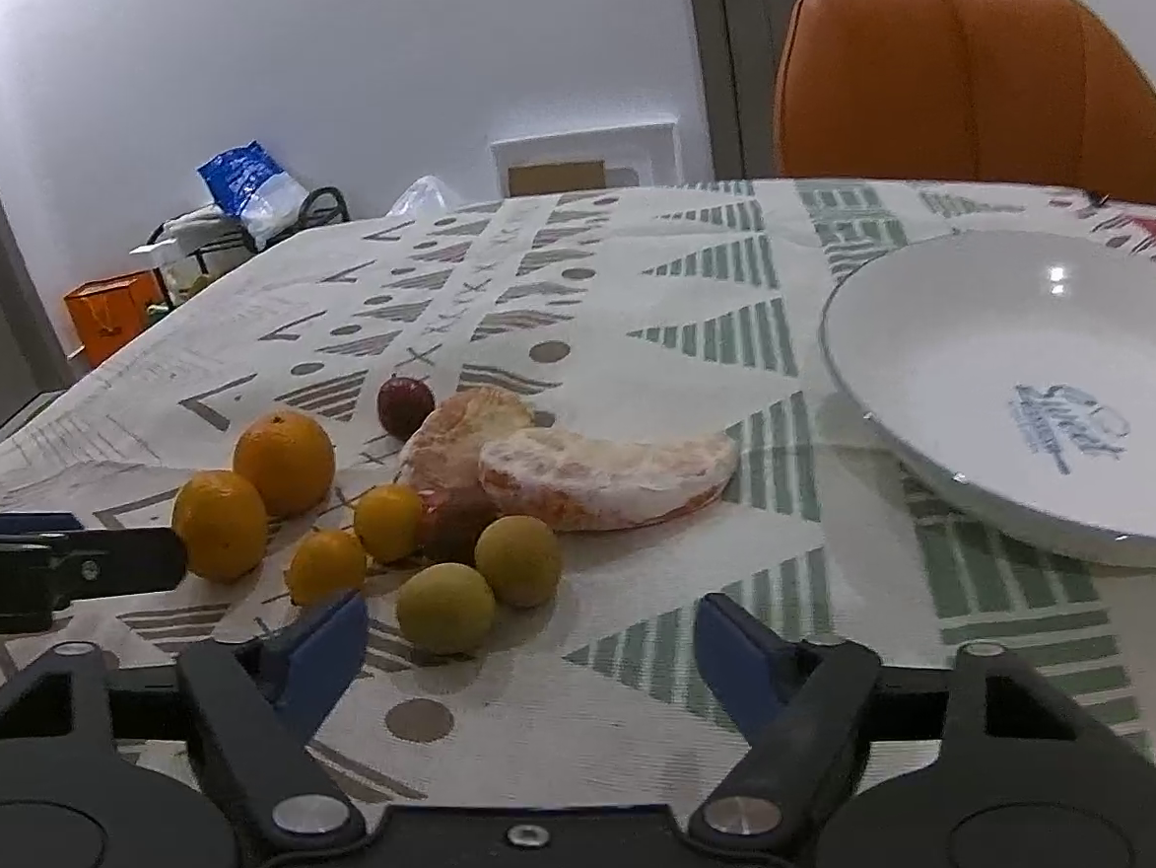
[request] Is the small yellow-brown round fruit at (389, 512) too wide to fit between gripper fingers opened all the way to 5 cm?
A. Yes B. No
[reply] B
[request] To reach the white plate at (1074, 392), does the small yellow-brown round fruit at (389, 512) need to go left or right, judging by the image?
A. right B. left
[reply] A
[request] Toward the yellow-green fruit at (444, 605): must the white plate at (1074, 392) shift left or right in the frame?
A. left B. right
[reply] A
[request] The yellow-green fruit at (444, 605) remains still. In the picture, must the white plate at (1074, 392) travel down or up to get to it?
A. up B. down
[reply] B
